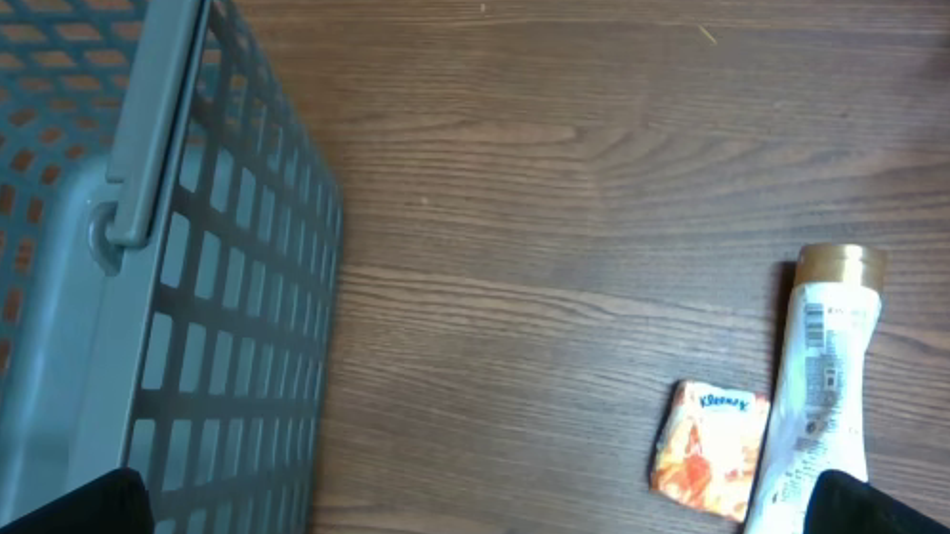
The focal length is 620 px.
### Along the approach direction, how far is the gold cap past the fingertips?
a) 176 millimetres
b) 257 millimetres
b)

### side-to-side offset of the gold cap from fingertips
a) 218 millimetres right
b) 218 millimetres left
a)

